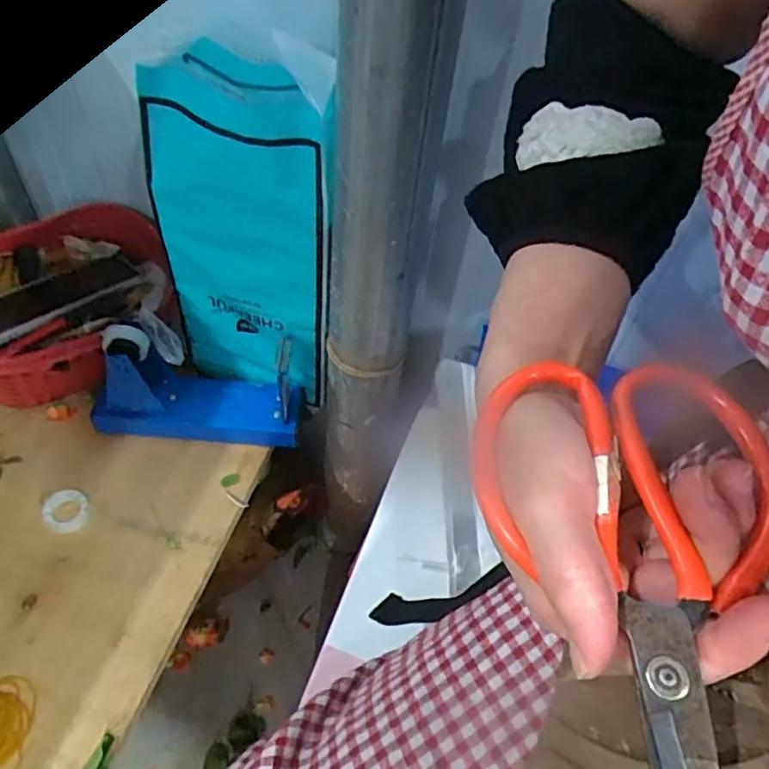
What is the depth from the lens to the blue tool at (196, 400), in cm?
59.7
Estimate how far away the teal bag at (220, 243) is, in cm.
53.8
